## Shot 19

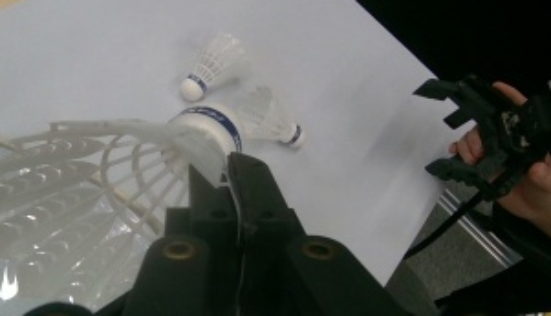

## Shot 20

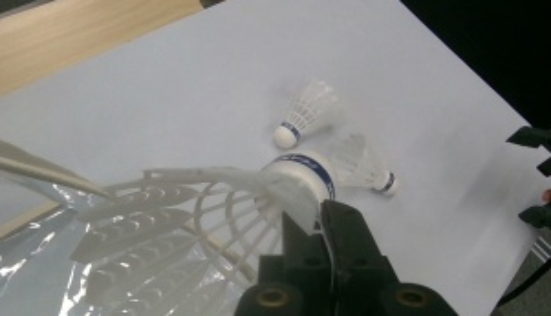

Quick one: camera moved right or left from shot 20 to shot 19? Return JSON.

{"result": "right"}

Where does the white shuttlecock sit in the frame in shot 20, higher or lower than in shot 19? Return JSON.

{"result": "lower"}

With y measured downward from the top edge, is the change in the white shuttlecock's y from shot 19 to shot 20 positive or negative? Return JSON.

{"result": "positive"}

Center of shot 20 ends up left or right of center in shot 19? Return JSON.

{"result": "left"}

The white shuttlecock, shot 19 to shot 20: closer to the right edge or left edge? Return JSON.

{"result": "right edge"}

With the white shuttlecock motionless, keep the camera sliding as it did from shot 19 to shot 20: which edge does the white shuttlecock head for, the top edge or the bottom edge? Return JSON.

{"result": "the bottom edge"}

